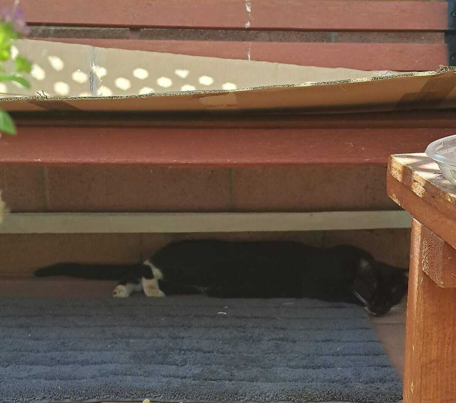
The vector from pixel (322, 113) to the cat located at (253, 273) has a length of 0.5 m.
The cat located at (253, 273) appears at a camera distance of 1.3 m.
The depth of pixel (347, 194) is 1.4 m.
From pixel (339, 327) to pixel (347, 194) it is 0.3 m.
